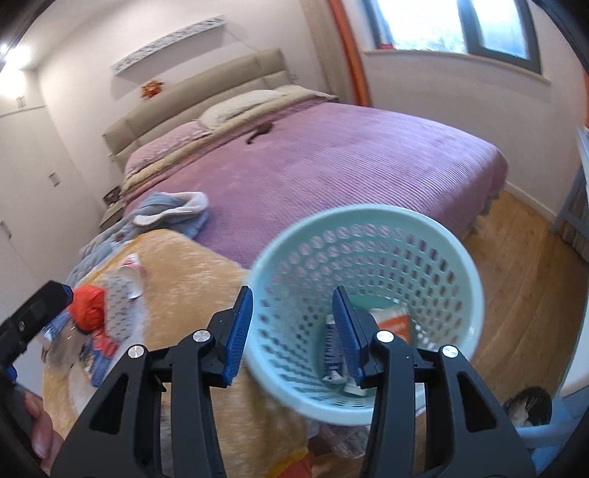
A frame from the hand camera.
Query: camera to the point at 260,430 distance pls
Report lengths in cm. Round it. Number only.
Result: 15
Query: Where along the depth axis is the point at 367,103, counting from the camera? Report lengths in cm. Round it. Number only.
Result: 184
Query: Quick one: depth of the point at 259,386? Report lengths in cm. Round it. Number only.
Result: 18
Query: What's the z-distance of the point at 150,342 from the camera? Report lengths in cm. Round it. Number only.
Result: 21
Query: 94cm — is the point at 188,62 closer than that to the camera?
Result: no
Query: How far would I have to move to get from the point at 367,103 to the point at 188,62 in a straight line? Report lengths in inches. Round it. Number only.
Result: 70
